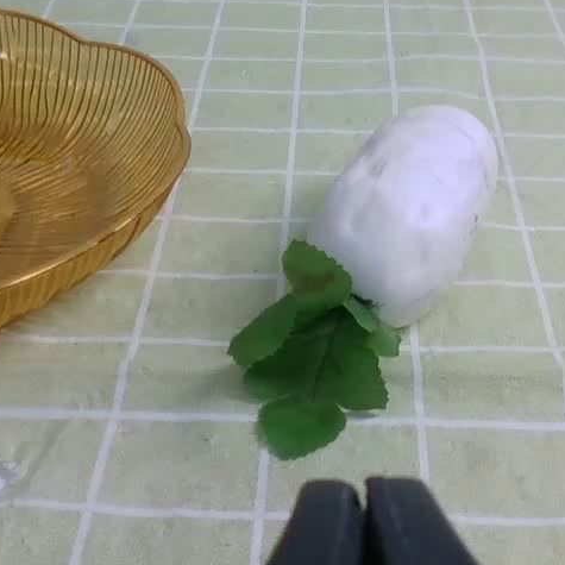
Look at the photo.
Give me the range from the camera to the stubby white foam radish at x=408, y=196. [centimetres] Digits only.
35.6
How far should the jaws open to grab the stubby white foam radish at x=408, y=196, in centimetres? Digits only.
5.0
